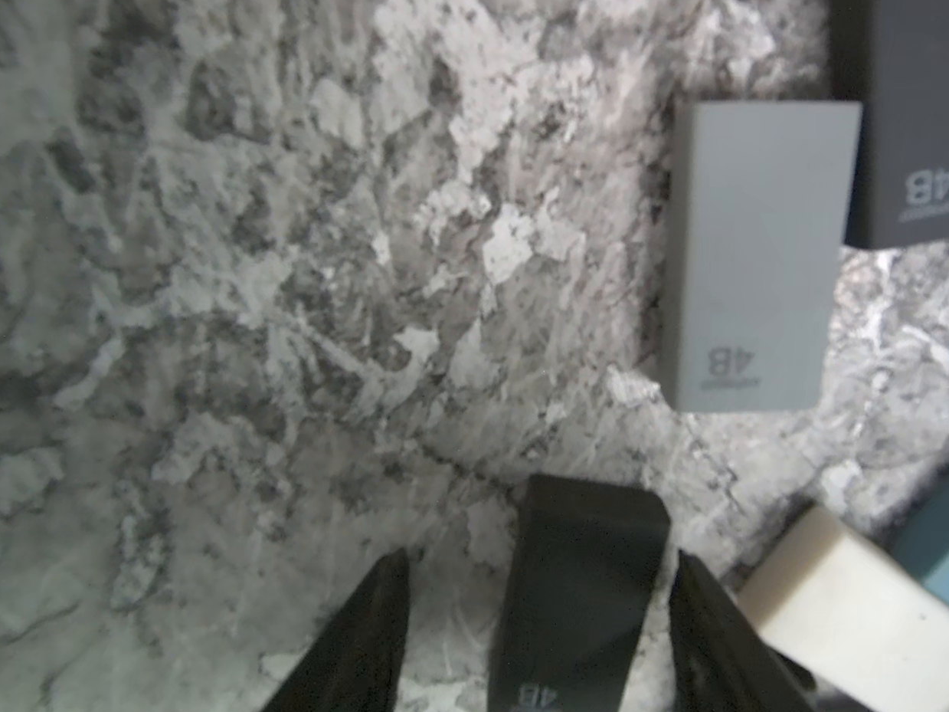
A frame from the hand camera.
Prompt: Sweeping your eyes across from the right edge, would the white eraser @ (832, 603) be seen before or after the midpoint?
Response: Before.

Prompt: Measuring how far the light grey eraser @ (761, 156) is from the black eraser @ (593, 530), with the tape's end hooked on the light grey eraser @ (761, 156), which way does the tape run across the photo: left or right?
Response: Left.

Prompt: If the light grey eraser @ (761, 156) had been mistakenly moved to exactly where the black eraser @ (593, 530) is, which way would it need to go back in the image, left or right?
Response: Right.

